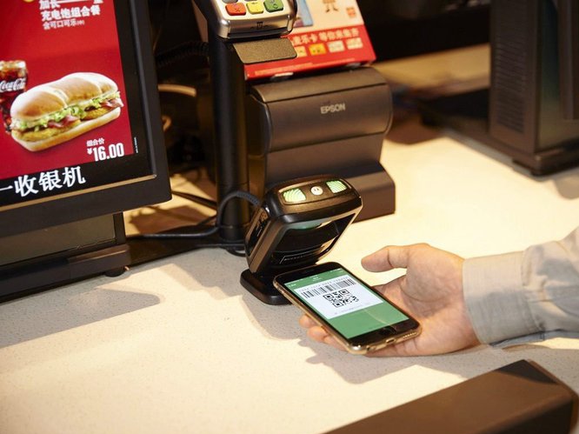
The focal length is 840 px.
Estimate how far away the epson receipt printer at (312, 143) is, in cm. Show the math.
Endpoints: (355, 67), (356, 221)
Actual size ≈ 20.6 cm
Size in the image = √((356 − 355)² + (221 − 67)²) = 154 px
Distance from the camera = focal length × actual size ÷ size in the image = 840 × 20.6 ÷ 154 = 112.4 cm
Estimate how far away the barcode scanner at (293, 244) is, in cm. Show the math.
Endpoints: (339, 178), (248, 291)
Actual size ≈ 16.8 cm
Size in the image = √((339 − 248)² + (291 − 178)²) = 145 px
Distance from the camera = focal length × actual size ÷ size in the image = 840 × 16.8 ÷ 145 = 97.3 cm
